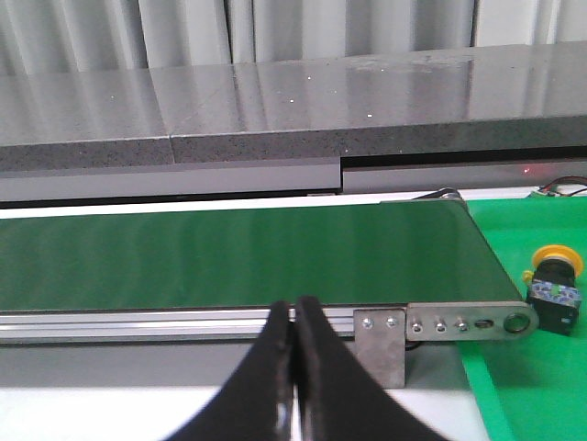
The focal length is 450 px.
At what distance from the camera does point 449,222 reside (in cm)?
38.3

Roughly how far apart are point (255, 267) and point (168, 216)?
134 mm

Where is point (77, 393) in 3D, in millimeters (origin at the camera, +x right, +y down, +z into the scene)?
(-165, 137, 341)

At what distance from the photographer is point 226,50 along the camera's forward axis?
3.389 ft

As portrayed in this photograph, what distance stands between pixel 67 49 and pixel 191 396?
1014 mm

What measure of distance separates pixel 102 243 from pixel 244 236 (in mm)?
128

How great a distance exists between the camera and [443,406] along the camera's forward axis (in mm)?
305

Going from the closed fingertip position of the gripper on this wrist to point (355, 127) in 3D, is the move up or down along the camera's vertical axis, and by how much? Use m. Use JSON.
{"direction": "up", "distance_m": 0.136}

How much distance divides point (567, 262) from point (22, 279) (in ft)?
1.458

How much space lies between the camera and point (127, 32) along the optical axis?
101.1cm

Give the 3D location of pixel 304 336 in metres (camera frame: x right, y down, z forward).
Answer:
(0.002, 0.026, 0.092)

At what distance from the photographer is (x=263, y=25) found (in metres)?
0.982

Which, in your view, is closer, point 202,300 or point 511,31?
point 202,300

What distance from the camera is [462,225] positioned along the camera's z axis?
1.243ft

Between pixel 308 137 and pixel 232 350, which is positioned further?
pixel 308 137

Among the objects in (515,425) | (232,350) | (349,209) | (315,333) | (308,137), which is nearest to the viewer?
(315,333)

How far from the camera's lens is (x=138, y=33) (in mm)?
1033

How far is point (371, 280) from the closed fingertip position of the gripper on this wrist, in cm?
21.0

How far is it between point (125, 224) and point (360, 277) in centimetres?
23.8

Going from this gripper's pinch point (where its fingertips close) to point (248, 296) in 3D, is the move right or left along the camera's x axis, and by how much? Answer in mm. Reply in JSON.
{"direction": "left", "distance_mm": 35}

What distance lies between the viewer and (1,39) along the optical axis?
103.8 centimetres

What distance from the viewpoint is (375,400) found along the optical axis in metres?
0.071

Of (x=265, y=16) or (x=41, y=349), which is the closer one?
(x=41, y=349)

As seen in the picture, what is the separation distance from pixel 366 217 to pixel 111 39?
2.965ft

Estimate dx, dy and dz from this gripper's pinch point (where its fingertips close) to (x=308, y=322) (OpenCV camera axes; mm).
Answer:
(2, -7, -19)

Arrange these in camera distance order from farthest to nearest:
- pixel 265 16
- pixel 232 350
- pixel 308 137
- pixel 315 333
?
1. pixel 265 16
2. pixel 308 137
3. pixel 232 350
4. pixel 315 333

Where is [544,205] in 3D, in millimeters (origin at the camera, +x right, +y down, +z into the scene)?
(262, -6, 479)
